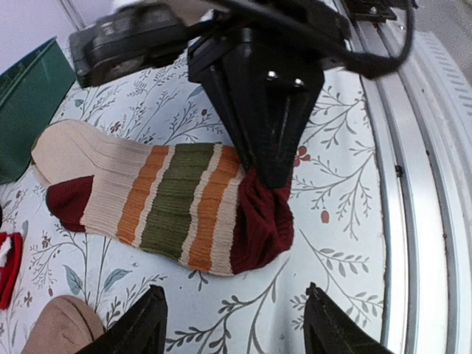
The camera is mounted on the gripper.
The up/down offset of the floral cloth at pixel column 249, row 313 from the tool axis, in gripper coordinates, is 36mm down.
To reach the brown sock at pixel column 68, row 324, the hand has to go left.
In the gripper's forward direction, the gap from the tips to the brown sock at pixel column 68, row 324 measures 5mm.
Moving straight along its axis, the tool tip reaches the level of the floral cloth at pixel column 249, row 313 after 17mm.
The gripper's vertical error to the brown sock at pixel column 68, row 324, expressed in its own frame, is 61mm down.
